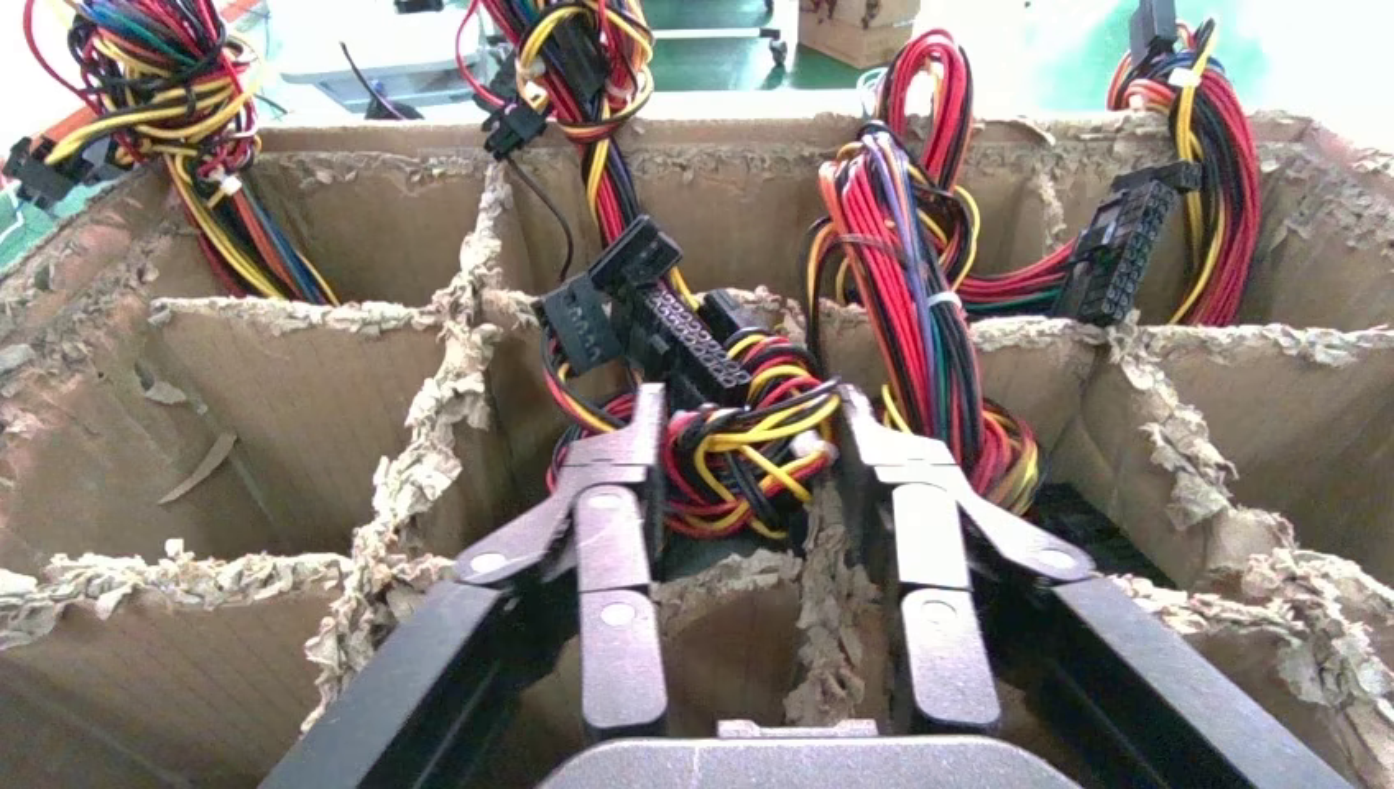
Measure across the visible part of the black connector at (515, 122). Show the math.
Real span ≈ 2.0 cm
Edge pixels: (484, 144), (535, 110)
Apparent span = √((535 - 484)² + (144 - 110)²) = 61 px
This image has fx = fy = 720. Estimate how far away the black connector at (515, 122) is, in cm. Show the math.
Depth = focal length × real span / apparent span = 720 × 2.0 / 61 = 23.6 cm
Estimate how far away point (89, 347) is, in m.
0.191
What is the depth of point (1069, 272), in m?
0.211
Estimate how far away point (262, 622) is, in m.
0.148
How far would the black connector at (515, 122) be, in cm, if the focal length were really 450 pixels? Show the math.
Depth = focal length × real span / apparent span = 450 × 2.0 / 61 = 14.8 cm
